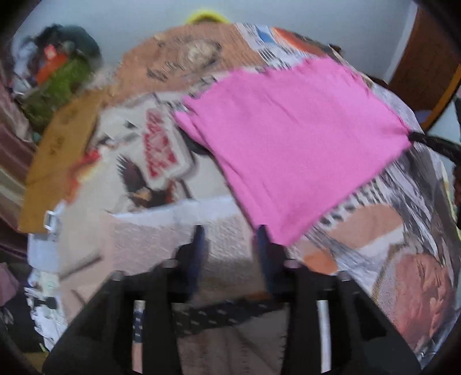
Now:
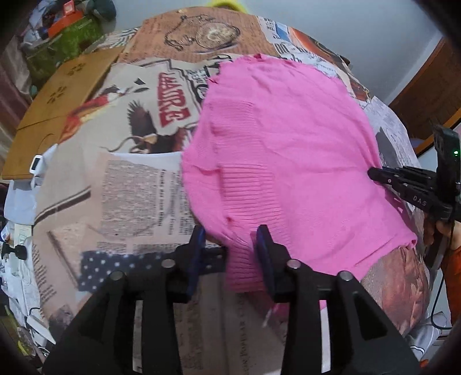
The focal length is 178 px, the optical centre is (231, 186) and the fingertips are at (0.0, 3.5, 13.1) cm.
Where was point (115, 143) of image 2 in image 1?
[113, 202]
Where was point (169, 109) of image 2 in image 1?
[156, 158]
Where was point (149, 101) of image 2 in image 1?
[137, 153]
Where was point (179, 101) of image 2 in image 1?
[164, 147]
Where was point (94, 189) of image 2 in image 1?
[104, 251]
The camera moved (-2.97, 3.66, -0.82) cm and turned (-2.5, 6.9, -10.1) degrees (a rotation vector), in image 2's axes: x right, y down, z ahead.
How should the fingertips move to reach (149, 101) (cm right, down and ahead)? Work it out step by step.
Same point in image 1: (137, 153)
Lens distortion: too large to triangulate
Depth: about 20.4 cm
Right of the camera: about -11.1 cm
Down from the camera: about -11.6 cm
From the fingertips = (right, down, depth) - fingertips = (-11.1, -11.6, 20.4) - (0.0, 3.5, 13.1) = (-11.1, -15.1, 7.3) cm
Is that point where the fingertips would close? no
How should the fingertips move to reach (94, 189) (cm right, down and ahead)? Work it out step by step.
Same point in image 1: (104, 251)
Lens distortion: too large to triangulate
Depth: about 14.9 cm
Right of the camera: about -14.7 cm
Down from the camera: about 0.2 cm
From the fingertips = (right, down, depth) - fingertips = (-14.7, 0.2, 14.9) - (0.0, 3.5, 13.1) = (-14.7, -3.3, 1.8) cm
Is that point where the fingertips would close? no
